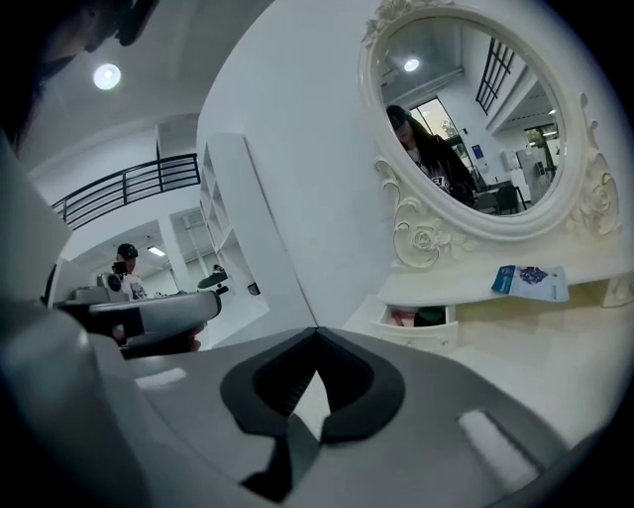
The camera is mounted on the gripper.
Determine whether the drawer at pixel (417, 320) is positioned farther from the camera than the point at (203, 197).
no
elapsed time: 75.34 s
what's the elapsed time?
Elapsed time is 75.34 s.
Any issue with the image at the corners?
Yes, the corners go dark from the fisheye lens vignetting.
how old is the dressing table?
Can't tell its age from a photo.
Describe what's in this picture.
A fisheye view past a gripper's dark jaws shows a white dressing table with an ornate oval mirror, a small open drawer and a blue and white packet on top, with people and an upper-level railing also in view.
